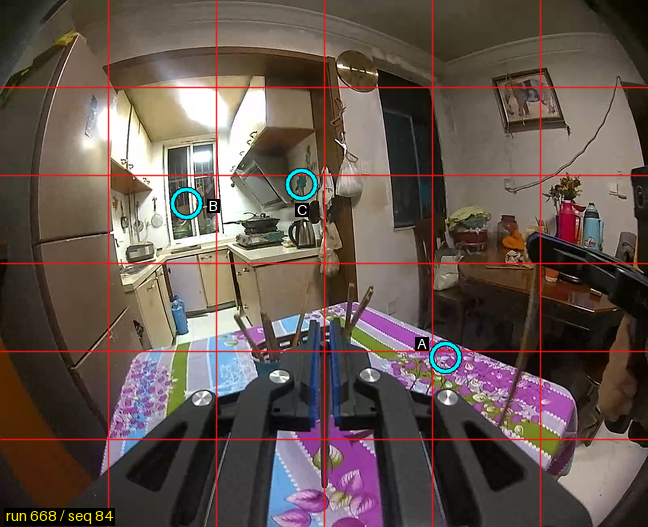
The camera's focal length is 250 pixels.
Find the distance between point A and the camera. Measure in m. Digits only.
0.47
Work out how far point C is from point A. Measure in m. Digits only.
1.83
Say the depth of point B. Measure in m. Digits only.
2.95
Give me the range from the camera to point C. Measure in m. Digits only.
2.00
